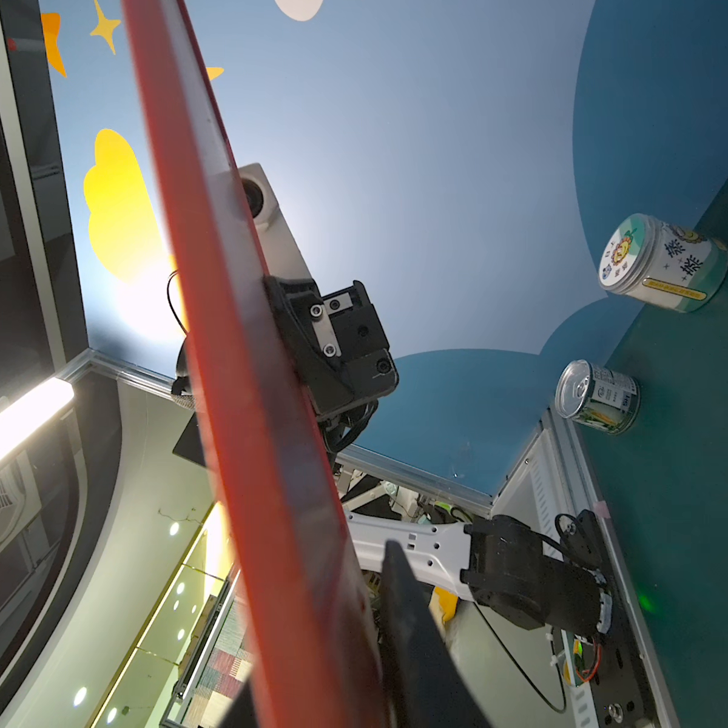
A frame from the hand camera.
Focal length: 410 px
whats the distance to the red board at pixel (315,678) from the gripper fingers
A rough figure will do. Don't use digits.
five centimetres

